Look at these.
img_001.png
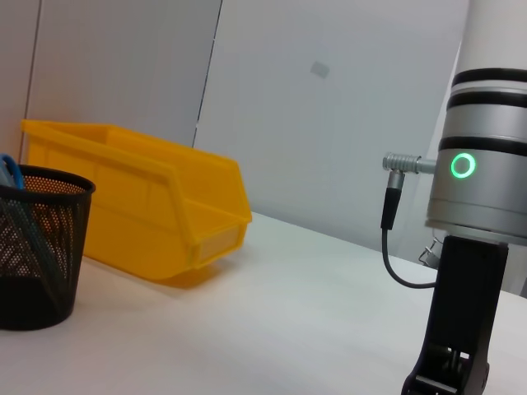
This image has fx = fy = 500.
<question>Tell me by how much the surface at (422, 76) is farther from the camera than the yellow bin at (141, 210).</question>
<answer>about 12.8 inches</answer>
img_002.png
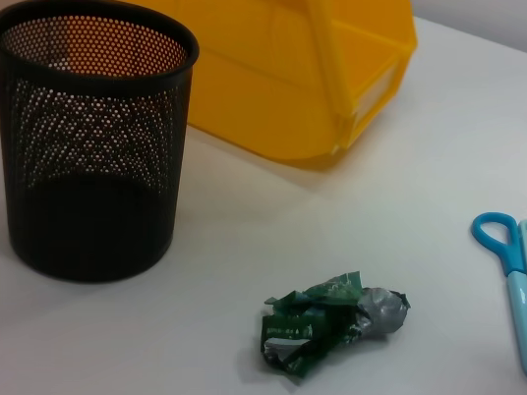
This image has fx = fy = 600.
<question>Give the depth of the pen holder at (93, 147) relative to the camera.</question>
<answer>about 9.4 inches</answer>
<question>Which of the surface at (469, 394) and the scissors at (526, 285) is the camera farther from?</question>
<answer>the scissors at (526, 285)</answer>
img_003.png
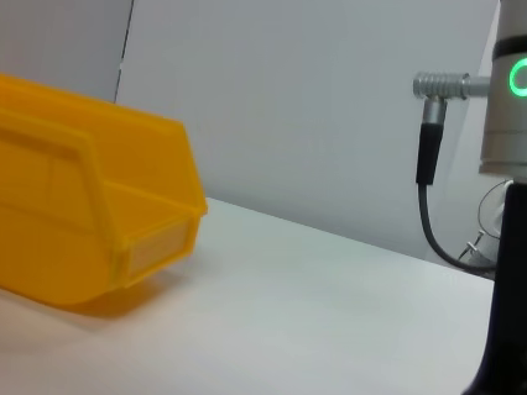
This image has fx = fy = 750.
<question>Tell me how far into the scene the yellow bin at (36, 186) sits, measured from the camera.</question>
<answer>about 18.3 inches</answer>
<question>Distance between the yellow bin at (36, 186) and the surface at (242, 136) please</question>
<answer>about 17.4 inches</answer>
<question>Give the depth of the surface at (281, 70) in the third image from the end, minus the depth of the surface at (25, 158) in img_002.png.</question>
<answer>24.4 inches</answer>
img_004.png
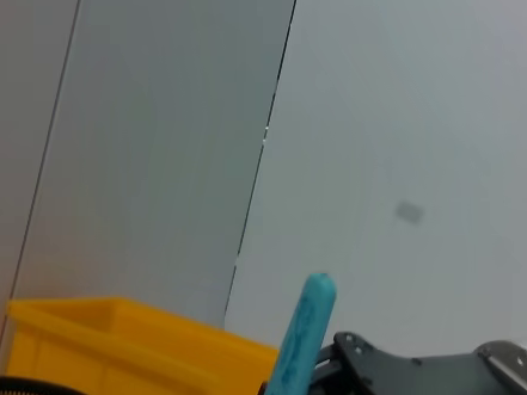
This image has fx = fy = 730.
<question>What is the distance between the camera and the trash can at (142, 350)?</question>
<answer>about 19.1 inches</answer>
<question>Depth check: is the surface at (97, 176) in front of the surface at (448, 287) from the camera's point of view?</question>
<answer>yes</answer>
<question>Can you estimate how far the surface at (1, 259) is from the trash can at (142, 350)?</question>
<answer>about 5.8 inches</answer>
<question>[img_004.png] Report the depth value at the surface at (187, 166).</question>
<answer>about 30.6 inches</answer>
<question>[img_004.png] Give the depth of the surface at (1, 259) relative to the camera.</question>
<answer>about 21.6 inches</answer>
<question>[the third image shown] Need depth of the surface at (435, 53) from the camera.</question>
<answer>about 32.5 inches</answer>
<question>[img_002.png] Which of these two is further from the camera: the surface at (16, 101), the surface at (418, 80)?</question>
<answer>the surface at (418, 80)</answer>
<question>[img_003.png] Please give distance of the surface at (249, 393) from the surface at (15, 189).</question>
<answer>about 7.6 inches</answer>
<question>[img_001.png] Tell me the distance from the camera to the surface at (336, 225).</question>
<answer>about 34.4 inches</answer>
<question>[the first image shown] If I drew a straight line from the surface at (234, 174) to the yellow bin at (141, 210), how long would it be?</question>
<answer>about 5.2 inches</answer>
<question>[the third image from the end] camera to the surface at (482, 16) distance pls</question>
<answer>about 27.8 inches</answer>
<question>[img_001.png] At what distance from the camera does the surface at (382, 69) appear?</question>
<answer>about 32.2 inches</answer>
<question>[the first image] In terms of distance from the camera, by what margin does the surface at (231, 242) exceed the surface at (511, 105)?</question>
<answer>about 11.2 inches</answer>
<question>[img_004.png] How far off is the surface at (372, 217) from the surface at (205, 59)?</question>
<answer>about 11.3 inches</answer>
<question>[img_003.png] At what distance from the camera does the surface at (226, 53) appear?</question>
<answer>about 34.4 inches</answer>
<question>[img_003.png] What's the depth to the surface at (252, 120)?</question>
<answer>about 34.7 inches</answer>
